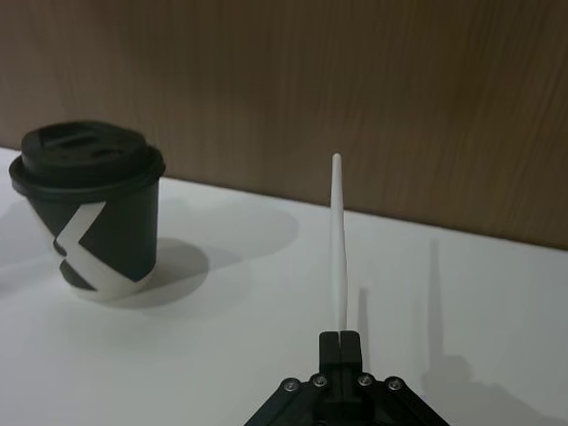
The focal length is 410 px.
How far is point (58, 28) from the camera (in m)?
0.403
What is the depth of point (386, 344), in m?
0.288
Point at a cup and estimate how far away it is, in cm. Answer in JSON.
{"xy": [87, 175], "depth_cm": 23.3}
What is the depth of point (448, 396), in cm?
25.7
